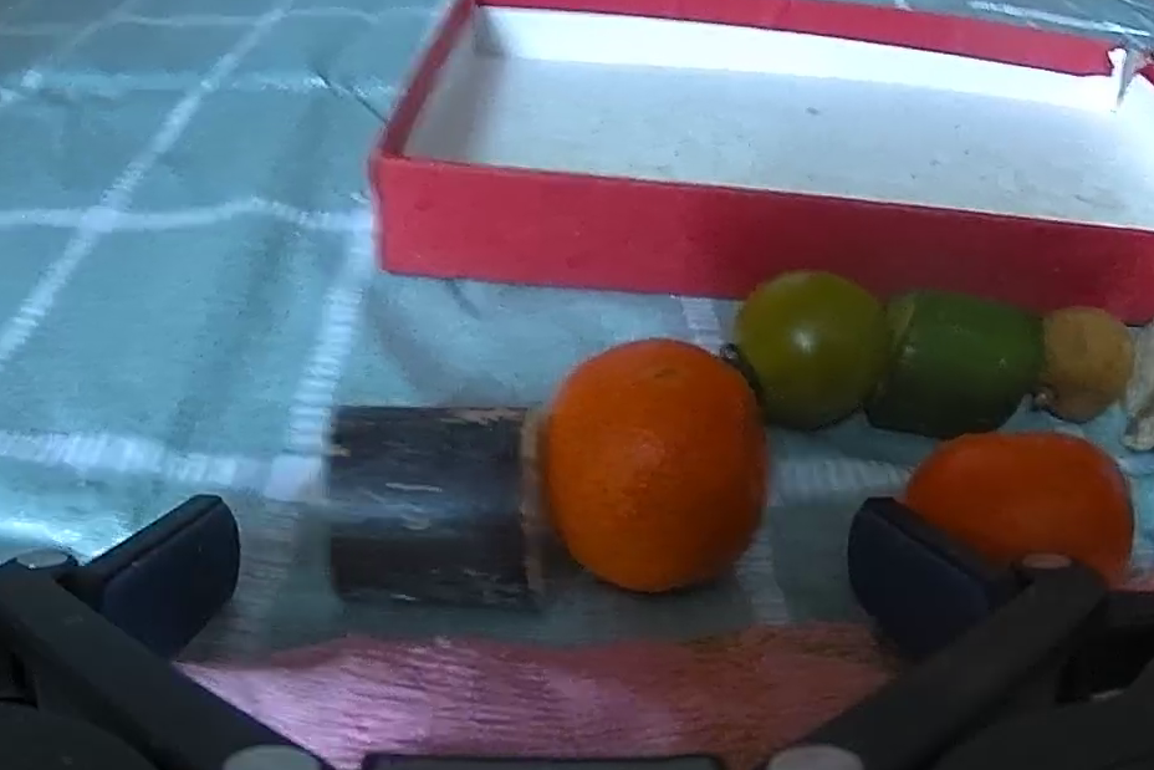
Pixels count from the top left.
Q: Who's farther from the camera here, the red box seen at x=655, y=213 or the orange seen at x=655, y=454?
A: red box
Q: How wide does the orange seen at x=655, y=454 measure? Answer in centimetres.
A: 3.8
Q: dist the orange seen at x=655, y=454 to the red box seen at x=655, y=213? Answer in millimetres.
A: 93
